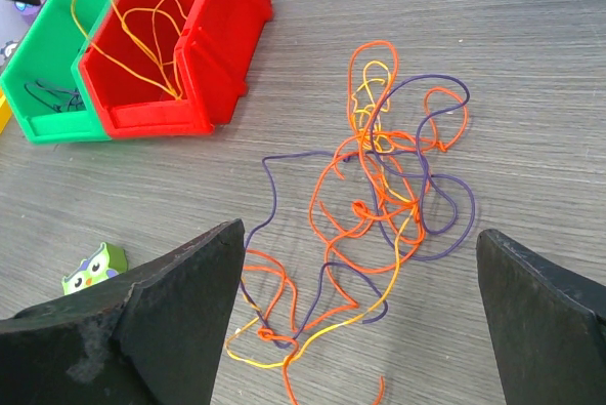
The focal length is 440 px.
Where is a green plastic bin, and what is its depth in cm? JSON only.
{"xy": [52, 45], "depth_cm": 45.8}
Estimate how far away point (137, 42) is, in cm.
39.8
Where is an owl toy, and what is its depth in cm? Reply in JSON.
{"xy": [103, 266], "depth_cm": 34.4}
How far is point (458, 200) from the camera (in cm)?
27.6
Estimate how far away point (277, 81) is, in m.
0.39
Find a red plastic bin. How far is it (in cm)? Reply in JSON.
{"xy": [227, 7], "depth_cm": 37.5}
